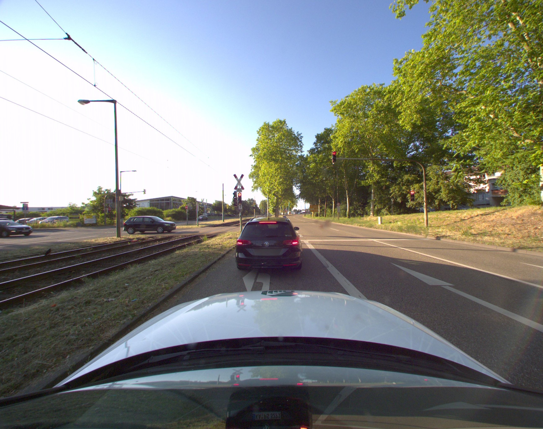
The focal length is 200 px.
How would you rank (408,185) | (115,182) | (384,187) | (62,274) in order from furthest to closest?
(384,187) → (408,185) → (115,182) → (62,274)

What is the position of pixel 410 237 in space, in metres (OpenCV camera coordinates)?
(8.45, 1.48, 12.67)

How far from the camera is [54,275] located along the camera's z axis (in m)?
5.72

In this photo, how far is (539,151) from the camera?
11.2 m

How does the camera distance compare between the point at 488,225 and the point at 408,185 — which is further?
the point at 408,185

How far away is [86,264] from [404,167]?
1603 inches

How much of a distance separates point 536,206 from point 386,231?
8.12 meters

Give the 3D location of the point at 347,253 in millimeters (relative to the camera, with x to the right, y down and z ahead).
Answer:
(2760, 1508, 7731)

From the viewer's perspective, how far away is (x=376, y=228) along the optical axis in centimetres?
1923

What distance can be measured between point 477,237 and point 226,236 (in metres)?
13.4

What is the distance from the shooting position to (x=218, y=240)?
36.3ft

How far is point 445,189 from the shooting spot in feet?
76.1

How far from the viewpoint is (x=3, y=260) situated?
25.3 feet

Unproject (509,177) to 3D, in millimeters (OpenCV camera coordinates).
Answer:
(19404, -2950, 16841)

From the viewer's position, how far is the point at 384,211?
3821 cm

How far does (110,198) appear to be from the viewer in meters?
37.3

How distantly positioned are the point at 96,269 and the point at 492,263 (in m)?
12.1

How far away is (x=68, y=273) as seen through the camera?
5990 millimetres

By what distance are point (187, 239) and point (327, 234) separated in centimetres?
1006

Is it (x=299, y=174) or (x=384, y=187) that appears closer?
(x=384, y=187)

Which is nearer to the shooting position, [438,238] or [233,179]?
[438,238]

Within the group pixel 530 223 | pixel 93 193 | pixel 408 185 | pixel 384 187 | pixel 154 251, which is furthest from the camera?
pixel 93 193

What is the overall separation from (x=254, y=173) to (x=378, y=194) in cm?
3382
